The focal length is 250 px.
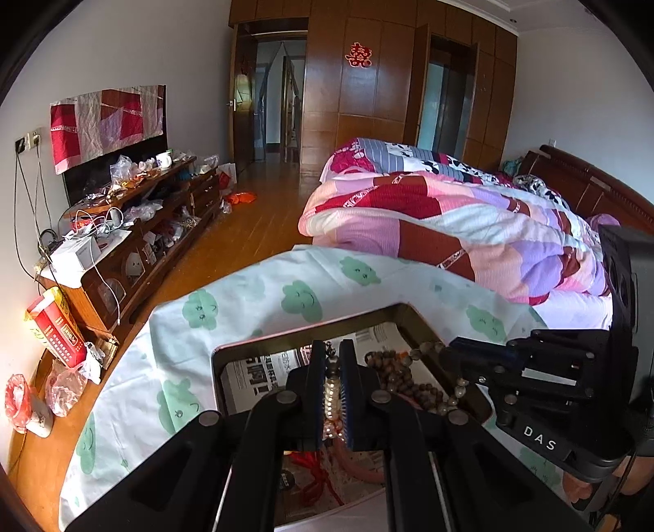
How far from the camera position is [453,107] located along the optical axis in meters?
2.45

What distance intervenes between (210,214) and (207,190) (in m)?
0.20

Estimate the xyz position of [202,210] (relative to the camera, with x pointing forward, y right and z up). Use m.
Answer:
(1.547, -0.892, 0.502)

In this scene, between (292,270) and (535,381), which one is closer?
(535,381)

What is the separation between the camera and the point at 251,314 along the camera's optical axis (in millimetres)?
272

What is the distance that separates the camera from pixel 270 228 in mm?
1715

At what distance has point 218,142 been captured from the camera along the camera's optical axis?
2225 millimetres

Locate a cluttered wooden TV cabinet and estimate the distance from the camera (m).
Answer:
[134,228], 0.849 m

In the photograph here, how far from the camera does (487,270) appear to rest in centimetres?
48.3

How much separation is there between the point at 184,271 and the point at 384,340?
4.308 feet

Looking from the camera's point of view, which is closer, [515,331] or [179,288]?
[515,331]

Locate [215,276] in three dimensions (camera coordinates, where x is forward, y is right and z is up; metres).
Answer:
(1.250, -0.611, 0.032)

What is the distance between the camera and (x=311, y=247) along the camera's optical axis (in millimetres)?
376

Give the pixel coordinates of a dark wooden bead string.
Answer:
[404,374]

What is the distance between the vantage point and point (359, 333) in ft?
0.84

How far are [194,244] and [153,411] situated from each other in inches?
60.54

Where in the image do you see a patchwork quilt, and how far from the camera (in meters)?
[471,228], 0.607 meters

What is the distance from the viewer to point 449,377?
0.672ft

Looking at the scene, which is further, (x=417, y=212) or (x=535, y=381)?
(x=417, y=212)

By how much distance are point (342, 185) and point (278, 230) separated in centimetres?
90.7
